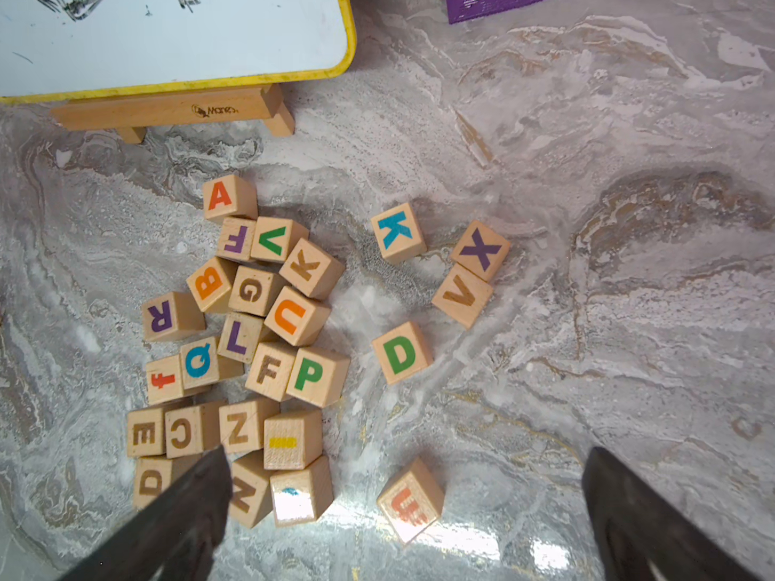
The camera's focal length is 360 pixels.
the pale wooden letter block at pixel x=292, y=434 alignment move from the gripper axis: left by 7.3 centimeters, then down by 11.2 centimeters
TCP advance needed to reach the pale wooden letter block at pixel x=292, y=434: 10.3 centimeters
